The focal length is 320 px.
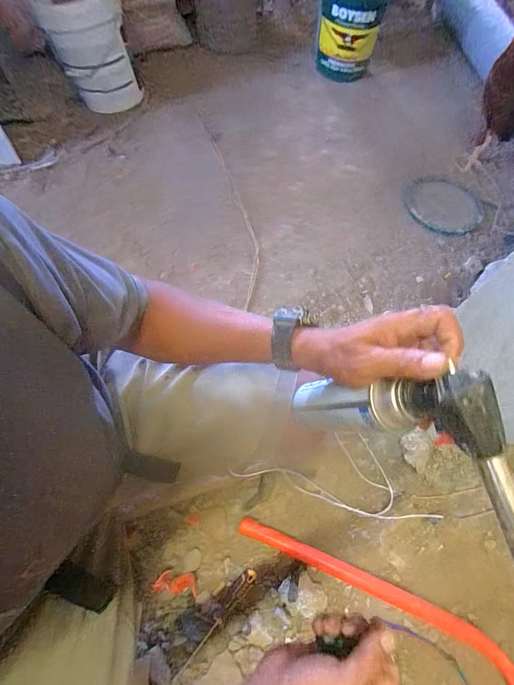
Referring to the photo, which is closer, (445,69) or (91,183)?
(91,183)

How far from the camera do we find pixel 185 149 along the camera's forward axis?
1335 mm

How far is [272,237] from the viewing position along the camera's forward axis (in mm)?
1076

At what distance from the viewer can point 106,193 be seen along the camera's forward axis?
1.238 metres

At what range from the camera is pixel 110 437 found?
459mm

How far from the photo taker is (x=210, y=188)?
47.40 inches

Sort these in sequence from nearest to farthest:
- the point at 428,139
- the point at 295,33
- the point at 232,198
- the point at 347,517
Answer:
the point at 347,517, the point at 232,198, the point at 428,139, the point at 295,33

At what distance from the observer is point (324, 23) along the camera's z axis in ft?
4.512

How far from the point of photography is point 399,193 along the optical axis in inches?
46.75

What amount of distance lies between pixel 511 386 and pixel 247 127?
1426mm

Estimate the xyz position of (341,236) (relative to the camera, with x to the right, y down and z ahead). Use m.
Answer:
(0.298, -0.362, 1.095)

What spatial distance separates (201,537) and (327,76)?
1954 mm

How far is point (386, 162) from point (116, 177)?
106.0cm

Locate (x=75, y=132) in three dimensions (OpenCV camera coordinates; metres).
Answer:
(-0.710, -0.829, 1.366)

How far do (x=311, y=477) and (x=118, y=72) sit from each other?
1.657 metres

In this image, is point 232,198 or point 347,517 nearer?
point 347,517

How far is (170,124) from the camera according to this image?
138.7 centimetres

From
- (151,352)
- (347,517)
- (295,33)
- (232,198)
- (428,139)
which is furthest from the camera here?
(295,33)

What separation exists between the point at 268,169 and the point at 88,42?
77.1 centimetres

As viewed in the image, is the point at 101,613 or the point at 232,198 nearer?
the point at 101,613

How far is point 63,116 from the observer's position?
1.455m

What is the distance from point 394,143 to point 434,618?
63.93 inches

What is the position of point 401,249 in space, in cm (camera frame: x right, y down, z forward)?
(50.0, -31.3, 106.5)
